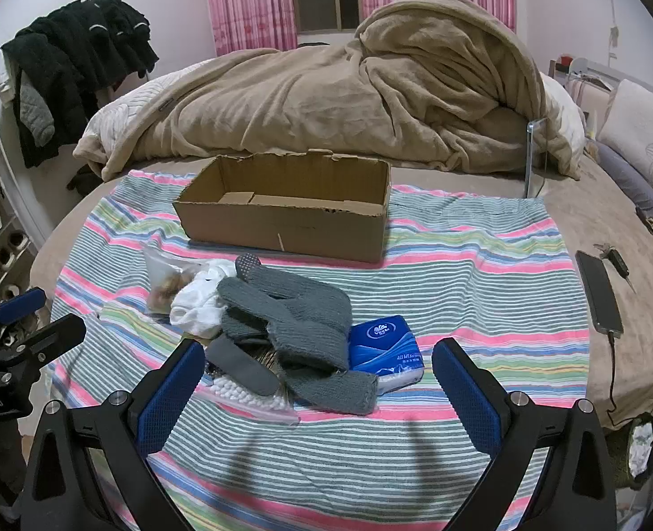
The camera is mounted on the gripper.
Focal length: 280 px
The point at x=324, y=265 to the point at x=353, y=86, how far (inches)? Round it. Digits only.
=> 16
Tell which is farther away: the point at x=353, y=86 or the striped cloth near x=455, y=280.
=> point at x=353, y=86
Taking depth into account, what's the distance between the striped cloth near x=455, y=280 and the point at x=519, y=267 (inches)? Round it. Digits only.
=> 4
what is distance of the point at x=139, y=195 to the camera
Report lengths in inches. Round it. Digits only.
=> 17
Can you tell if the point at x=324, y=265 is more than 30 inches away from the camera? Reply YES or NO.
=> NO
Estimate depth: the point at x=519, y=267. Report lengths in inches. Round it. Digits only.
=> 11
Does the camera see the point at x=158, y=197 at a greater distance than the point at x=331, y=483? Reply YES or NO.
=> YES
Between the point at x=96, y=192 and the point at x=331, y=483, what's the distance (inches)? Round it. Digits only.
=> 33
